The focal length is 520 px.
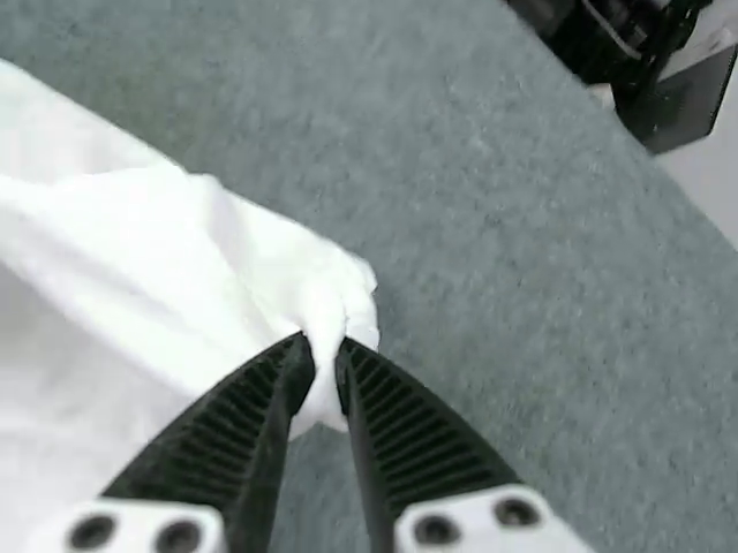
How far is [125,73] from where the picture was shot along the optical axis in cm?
28.7

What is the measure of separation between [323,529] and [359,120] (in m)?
0.236

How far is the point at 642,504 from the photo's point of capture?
1.134 feet

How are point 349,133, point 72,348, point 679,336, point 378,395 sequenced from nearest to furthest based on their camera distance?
1. point 378,395
2. point 72,348
3. point 349,133
4. point 679,336

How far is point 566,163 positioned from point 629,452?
20.0cm

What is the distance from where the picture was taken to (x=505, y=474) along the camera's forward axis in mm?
85

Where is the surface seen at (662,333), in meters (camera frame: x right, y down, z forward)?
(0.212, 0.045, 0.372)

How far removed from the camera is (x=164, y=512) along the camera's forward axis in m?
0.074

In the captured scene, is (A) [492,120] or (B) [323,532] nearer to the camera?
(B) [323,532]

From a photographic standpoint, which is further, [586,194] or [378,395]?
[586,194]

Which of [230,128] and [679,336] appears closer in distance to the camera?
[230,128]

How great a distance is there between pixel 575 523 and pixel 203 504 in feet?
1.043

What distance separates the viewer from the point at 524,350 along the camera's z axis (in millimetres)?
335

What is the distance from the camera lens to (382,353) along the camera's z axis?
0.305m

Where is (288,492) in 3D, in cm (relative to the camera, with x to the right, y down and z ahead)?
(-3.8, 11.7, 27.7)

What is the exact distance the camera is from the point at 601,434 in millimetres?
344

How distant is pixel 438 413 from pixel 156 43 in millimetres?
281

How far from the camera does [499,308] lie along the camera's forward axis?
33.5cm

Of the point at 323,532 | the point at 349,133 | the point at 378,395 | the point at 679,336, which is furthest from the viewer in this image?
the point at 679,336

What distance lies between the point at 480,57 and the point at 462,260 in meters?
0.146

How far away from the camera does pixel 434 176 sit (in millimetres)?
336

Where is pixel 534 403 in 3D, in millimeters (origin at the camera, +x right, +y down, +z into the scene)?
(109, 85, 332)

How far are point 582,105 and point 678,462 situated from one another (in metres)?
0.259
